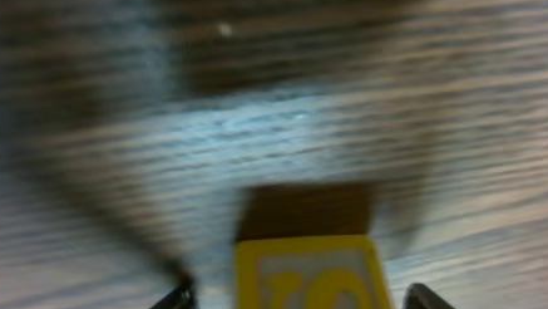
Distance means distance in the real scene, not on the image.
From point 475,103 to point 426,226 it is 4 centimeters.
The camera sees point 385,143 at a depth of 6 centimeters.
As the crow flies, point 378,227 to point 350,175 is 2 centimeters.
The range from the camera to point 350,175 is 7 centimeters.
